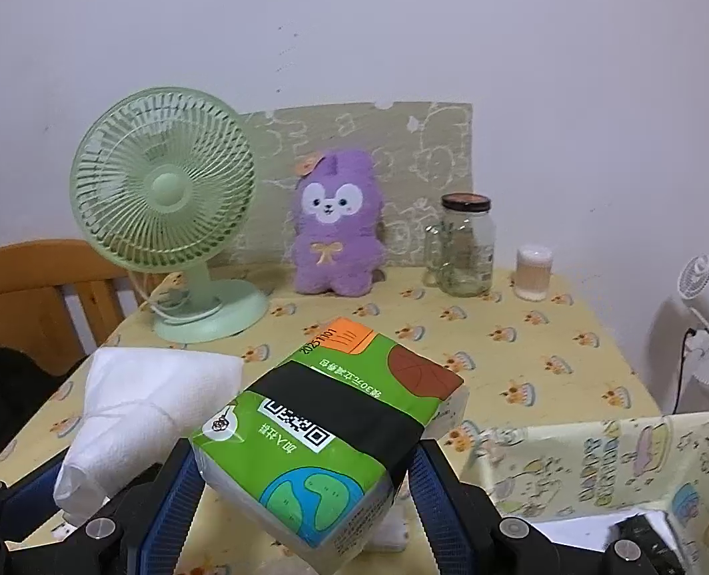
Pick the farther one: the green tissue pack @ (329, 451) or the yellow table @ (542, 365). The yellow table
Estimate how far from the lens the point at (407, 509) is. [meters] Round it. Roughly 0.27 meters
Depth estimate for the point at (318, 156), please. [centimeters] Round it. Roughly 63 centimeters
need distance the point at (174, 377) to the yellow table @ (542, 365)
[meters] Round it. Roughly 0.41 meters
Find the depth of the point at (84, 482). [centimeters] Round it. Roughly 10 centimeters
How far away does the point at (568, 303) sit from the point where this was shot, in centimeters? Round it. Roughly 56 centimeters
